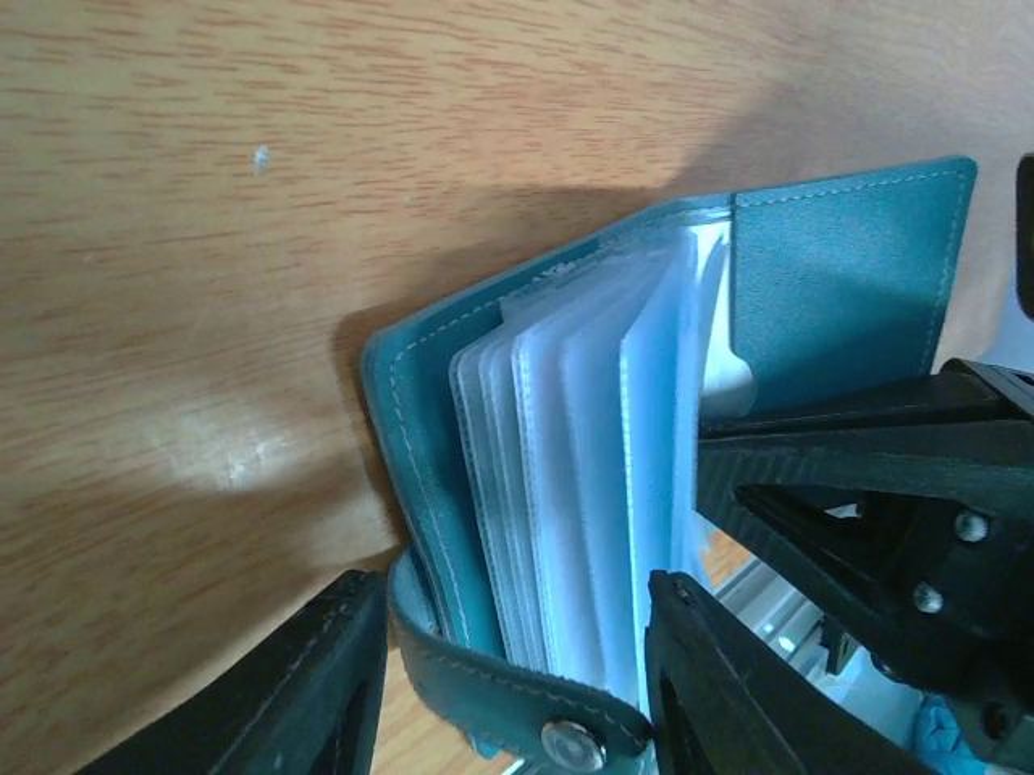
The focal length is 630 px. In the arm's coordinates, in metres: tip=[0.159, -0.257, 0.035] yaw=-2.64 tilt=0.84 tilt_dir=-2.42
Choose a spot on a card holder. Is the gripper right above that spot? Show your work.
Card holder: at (842, 259)
Where the gripper would land: (435, 558)
Gap right in the picture ≈ 0.104 m
Gap up in the picture ≈ 0.046 m
Picture right, in the arm's axes = (cos(yaw), sin(yaw)) = (cos(-2.64), sin(-2.64)) = (-0.877, -0.481)
Picture up, in the arm's axes = (-sin(yaw), cos(yaw)) = (0.481, -0.877)
Move = gap right × picture right + gap up × picture up = 0.104 × (-0.877, -0.481) + 0.046 × (0.481, -0.877) = (-0.069, -0.090) m
Target = tip + move = (0.159, -0.257) + (-0.069, -0.090) = (0.090, -0.347) m
Length of the move = √((-0.069)² + (-0.090)²) = 0.113 m
Lined up (within 0.02 m)? 0.113 ≥ 0.02, so no
